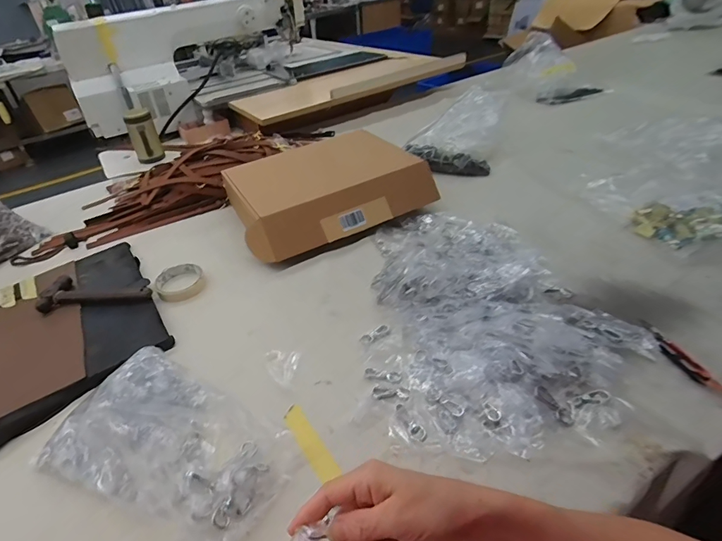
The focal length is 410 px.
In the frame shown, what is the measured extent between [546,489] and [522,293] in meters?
0.269

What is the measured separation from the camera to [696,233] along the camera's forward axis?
0.742m

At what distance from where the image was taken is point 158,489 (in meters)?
0.411

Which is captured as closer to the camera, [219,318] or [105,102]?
[219,318]

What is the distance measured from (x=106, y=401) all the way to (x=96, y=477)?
0.084 meters

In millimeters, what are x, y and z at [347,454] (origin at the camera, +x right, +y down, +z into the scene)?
(-17, 201, 447)

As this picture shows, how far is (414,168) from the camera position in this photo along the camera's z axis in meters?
0.840

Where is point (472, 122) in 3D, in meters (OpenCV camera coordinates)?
(0.287, -0.391, 1.120)

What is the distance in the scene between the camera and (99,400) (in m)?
0.452

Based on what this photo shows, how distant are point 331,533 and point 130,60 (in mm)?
1719

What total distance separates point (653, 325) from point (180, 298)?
703 mm

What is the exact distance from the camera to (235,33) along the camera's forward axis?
173.2cm

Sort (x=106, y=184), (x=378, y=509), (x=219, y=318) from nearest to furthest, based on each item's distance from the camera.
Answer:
(x=378, y=509) → (x=219, y=318) → (x=106, y=184)

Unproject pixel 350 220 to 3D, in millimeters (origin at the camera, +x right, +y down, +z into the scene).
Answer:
(-23, -93, 770)

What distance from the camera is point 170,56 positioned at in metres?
1.499

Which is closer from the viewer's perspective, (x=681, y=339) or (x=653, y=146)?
(x=681, y=339)

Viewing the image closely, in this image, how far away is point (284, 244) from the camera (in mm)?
719

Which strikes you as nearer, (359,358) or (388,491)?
(388,491)

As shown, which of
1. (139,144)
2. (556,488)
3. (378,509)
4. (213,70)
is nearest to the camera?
(378,509)

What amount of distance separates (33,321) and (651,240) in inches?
41.51

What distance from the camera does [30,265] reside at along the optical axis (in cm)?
78.4

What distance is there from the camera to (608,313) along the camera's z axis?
62.4cm

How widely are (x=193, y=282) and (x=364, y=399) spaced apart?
377 millimetres
